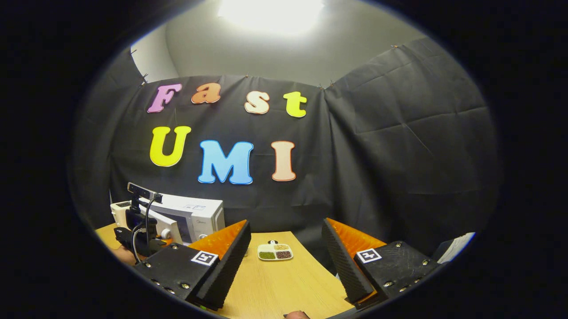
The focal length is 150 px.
From where this photo was taken, how far away is point (x=261, y=122)? A rough figure will do. 38 in.
Point (x=259, y=200) is how far from the camera? A rough figure will do. 34 in.
Which is the closer of the two, point (x=317, y=69) or point (x=175, y=139)? Point (x=175, y=139).
camera distance: point (x=300, y=83) less than point (x=271, y=135)? (yes/no) No.
